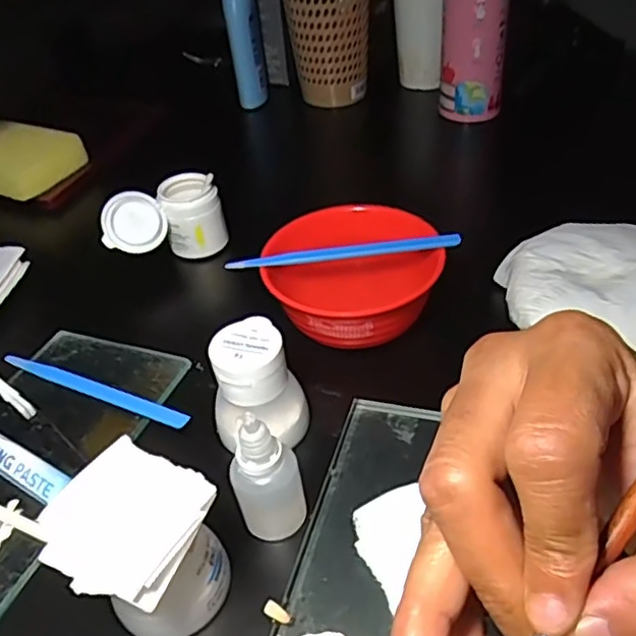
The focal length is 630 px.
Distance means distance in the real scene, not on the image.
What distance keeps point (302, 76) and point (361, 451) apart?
472mm

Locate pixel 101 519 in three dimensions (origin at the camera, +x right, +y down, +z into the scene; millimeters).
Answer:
(-83, 78, 251)

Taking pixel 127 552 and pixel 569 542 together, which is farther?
pixel 127 552

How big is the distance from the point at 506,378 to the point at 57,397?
0.966ft

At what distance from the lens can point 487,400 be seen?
0.582 ft

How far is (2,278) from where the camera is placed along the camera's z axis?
46.2cm

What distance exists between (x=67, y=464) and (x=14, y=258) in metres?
0.19

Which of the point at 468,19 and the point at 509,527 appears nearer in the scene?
the point at 509,527

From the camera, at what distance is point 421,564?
17.1 cm

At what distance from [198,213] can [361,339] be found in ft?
0.57

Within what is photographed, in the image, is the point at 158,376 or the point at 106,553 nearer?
the point at 106,553

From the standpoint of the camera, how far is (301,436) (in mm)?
342

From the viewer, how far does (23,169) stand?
0.56 meters

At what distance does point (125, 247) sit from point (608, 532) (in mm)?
378

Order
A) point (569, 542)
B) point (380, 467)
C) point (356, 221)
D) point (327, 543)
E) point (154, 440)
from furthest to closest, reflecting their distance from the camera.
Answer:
point (356, 221)
point (154, 440)
point (380, 467)
point (327, 543)
point (569, 542)

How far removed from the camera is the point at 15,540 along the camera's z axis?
1.038 feet

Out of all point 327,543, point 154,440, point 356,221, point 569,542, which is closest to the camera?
point 569,542

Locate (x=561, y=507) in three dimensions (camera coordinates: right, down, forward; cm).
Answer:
(5.7, 4.5, 14.4)

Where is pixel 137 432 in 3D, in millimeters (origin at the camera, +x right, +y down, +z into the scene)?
(-100, 65, 364)

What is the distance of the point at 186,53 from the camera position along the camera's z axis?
2.606 feet

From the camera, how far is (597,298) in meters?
0.35

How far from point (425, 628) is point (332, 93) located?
23.76 inches

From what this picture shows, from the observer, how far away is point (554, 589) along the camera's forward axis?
0.15 m
